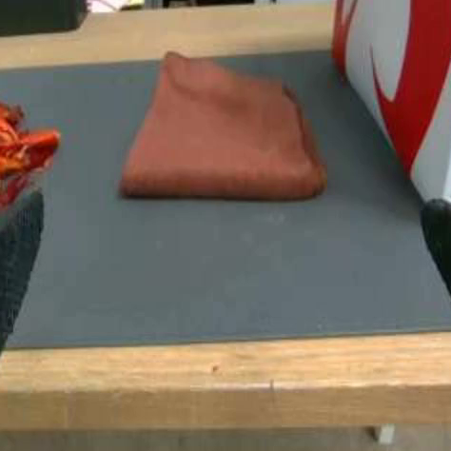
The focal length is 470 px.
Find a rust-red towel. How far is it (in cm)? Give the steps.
Pixel: (224, 133)
Edges: (143, 124), (310, 128)
Size in pixels = √((310 - 143)² + (128 - 124)²) = 167 px
Physical size ≈ 13.8 cm
Depth = focal length · physical size / size in pixels = 470 · 13.8 / 167 = 38.8 cm
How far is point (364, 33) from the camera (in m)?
0.414
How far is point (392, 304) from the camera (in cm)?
25.3
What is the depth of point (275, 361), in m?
0.231
